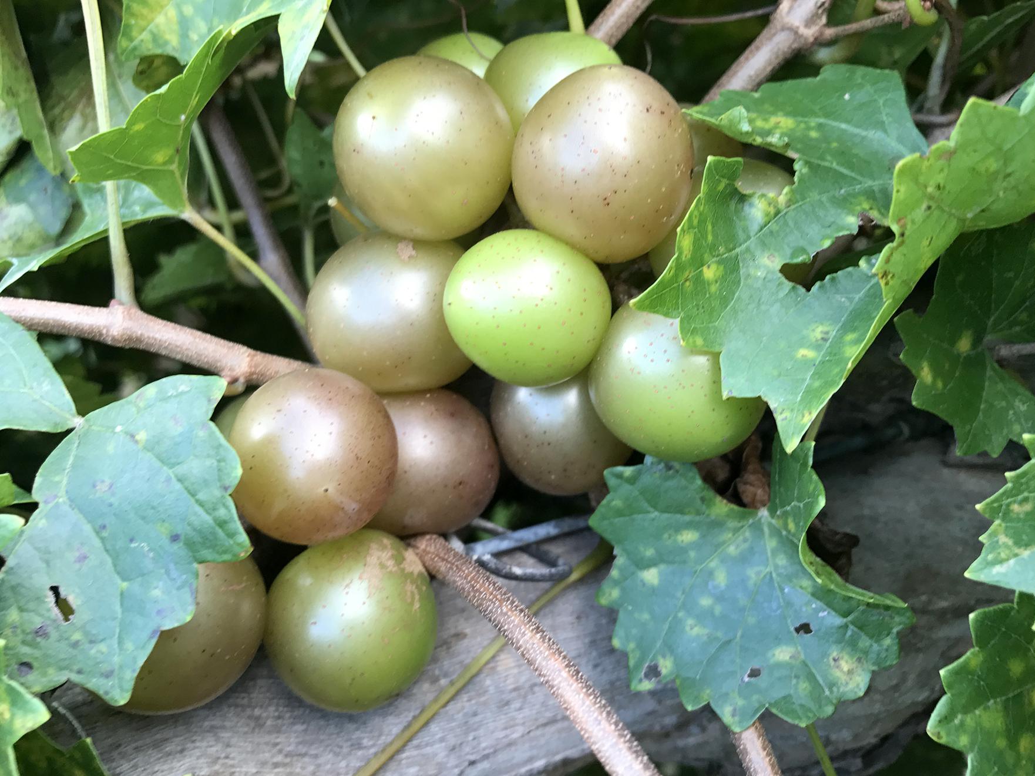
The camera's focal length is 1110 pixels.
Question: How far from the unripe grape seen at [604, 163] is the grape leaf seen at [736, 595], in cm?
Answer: 5.9 centimetres

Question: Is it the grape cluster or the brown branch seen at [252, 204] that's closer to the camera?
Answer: The grape cluster

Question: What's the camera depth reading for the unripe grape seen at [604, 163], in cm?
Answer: 13.2 centimetres

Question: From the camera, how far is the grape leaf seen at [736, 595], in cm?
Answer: 14.7 centimetres

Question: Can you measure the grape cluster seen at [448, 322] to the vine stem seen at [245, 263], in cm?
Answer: 3.5 centimetres

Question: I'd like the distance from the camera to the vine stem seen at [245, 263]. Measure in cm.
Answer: 15.5 centimetres

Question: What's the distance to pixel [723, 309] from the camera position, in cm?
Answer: 13.3 centimetres

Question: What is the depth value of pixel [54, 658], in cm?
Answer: 12.6 centimetres

